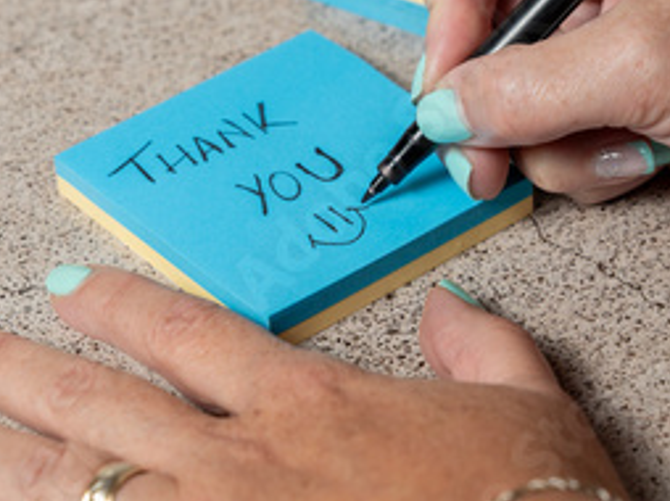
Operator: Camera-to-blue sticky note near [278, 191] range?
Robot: approximately 50.2 cm
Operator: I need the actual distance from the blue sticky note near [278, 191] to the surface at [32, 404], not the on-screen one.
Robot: approximately 8.1 cm
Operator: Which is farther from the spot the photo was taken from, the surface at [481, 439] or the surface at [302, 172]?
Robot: the surface at [302, 172]
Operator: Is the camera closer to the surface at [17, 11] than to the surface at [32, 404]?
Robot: no
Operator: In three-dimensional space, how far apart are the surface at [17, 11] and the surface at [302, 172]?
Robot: approximately 10.9 cm
